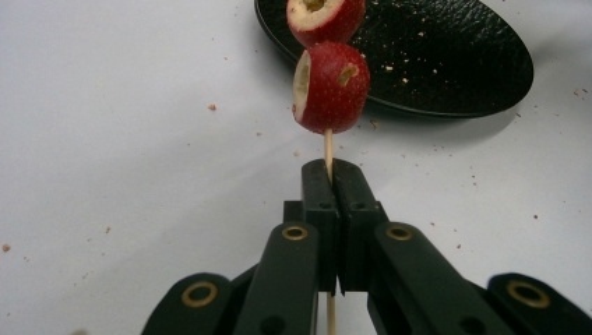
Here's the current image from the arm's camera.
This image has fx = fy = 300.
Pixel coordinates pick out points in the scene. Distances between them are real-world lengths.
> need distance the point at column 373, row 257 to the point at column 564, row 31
392mm
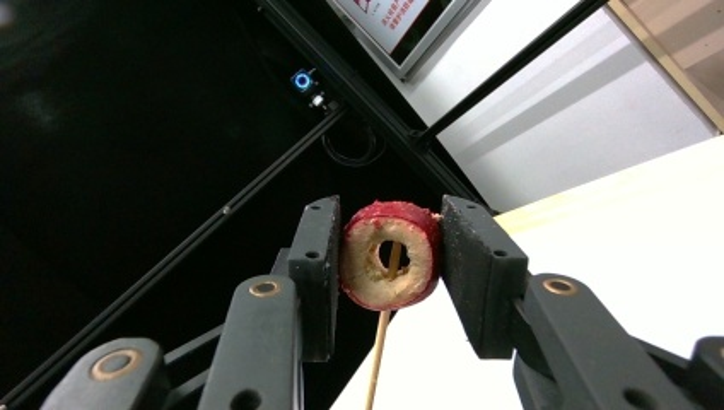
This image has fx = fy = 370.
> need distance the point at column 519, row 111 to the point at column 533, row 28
342mm
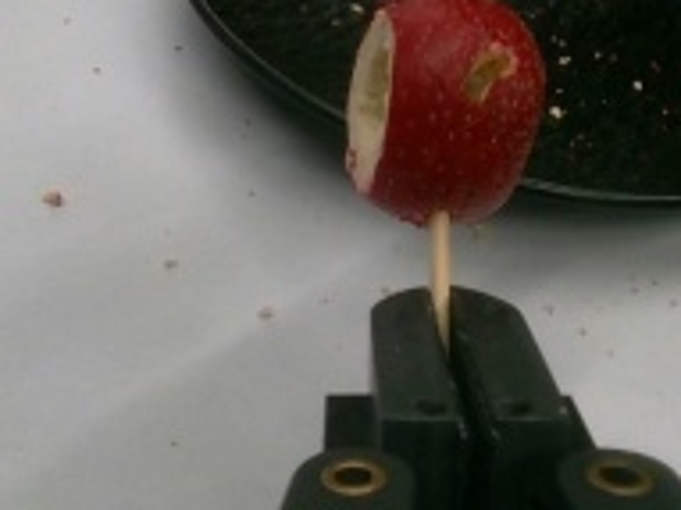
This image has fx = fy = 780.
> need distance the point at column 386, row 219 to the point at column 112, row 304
66mm
